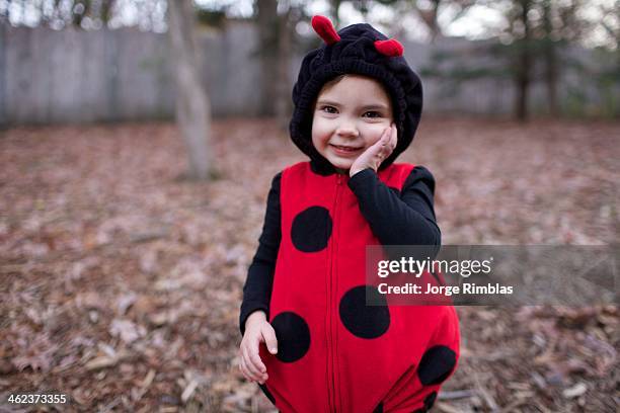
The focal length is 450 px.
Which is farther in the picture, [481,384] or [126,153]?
[126,153]

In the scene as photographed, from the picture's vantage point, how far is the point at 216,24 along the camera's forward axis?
11.7 metres

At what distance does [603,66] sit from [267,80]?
7.86 m

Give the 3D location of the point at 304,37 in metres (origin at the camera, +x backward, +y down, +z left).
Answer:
(-9.49, -3.59, 0.12)

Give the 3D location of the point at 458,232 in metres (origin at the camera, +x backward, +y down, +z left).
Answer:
(-4.00, 0.23, -1.33)

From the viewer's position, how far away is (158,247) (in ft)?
12.4

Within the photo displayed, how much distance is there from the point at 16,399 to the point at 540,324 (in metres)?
2.96

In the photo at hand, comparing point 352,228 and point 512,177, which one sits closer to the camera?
point 352,228

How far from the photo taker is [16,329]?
2678 millimetres

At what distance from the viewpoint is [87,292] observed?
122 inches

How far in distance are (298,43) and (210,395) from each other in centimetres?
815

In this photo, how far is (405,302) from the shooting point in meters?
1.41

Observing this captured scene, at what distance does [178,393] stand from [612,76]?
398 inches

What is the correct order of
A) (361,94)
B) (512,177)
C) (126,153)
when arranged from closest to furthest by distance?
1. (361,94)
2. (512,177)
3. (126,153)

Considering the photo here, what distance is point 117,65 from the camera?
9.89 metres

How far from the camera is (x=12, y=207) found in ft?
15.1

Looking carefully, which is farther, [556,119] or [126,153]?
[556,119]

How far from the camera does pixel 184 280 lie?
3.30 meters

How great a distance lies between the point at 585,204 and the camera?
4406 millimetres

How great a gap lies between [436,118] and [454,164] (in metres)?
5.48

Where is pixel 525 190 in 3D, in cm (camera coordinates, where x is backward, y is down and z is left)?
(-500, -18, -241)

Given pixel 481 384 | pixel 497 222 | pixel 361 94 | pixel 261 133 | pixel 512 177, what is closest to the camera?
pixel 361 94

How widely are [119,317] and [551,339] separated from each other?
8.83 ft
